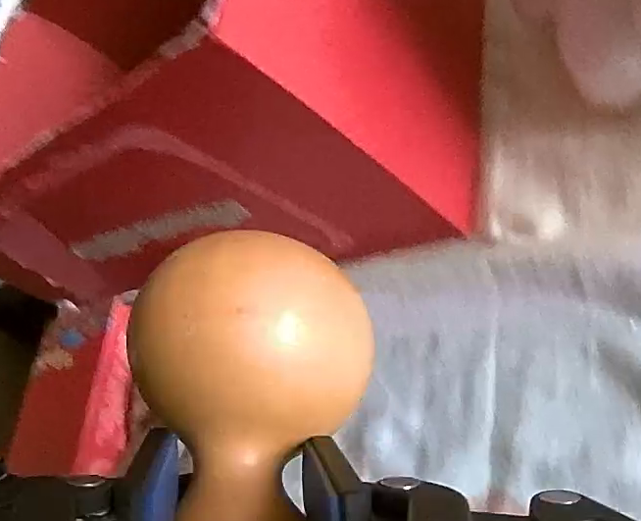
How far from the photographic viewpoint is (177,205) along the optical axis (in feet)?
0.909

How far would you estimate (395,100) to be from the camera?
0.243 m

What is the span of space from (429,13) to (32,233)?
0.205 m

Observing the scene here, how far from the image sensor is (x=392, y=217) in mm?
259

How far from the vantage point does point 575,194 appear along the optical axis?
0.778ft

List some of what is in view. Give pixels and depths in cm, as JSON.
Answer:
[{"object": "wooden gourd", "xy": [248, 360], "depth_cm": 12.5}, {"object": "open red box", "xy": [292, 105], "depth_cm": 21.0}]

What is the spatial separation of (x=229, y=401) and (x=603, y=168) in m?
0.166

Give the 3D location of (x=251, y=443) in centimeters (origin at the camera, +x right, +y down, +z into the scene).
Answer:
(-1.2, 3.2, 12.6)

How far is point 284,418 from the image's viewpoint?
0.127m

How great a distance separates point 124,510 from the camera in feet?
0.308

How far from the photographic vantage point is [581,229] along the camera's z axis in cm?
23.0

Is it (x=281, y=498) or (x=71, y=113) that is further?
(x=71, y=113)

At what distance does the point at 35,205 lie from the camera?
0.297 m

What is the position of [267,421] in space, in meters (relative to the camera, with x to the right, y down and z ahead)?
(-0.009, 0.028, 0.126)

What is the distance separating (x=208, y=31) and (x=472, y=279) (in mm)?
125

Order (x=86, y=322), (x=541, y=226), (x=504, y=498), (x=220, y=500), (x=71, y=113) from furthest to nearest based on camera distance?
(x=71, y=113)
(x=86, y=322)
(x=541, y=226)
(x=504, y=498)
(x=220, y=500)

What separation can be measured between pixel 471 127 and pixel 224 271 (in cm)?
17.7

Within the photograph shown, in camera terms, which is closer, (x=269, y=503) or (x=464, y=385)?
(x=269, y=503)
